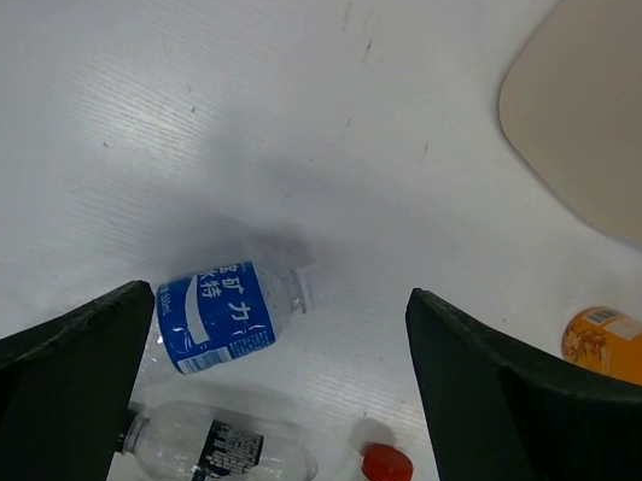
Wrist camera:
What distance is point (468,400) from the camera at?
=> Point (468,400) sits about 99 mm away.
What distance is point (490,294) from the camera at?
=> Point (490,294) sits about 397 mm away.
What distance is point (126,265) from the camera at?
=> Point (126,265) sits about 333 mm away.
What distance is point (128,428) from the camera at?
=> Point (128,428) sits about 337 mm away.
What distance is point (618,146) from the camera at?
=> Point (618,146) sits about 379 mm away.
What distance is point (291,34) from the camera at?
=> Point (291,34) sits about 324 mm away.
